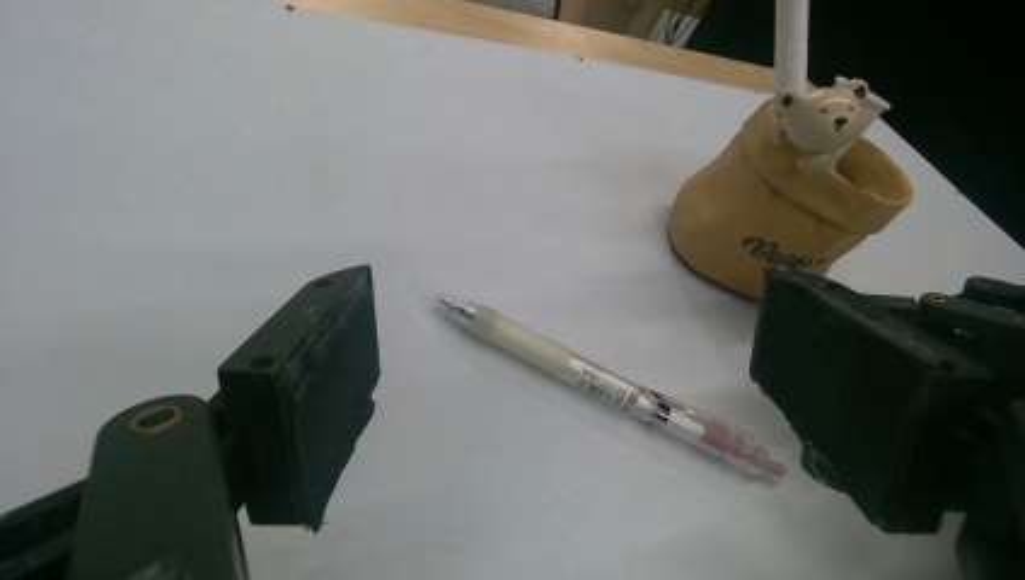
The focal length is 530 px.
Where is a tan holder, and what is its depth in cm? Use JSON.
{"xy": [762, 216], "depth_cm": 23.7}
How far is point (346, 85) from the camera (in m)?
0.267
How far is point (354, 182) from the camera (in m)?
0.226
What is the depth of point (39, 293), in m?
0.152
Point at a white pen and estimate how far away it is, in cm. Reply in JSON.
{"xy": [685, 421], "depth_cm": 19.8}
